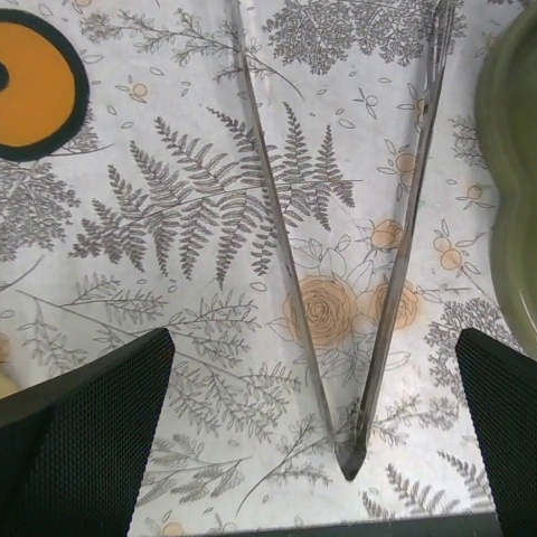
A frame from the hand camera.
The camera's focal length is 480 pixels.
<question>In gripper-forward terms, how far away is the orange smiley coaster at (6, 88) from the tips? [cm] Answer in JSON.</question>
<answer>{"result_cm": 16.3}</answer>
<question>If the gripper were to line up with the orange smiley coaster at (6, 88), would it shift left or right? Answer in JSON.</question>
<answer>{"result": "left"}</answer>
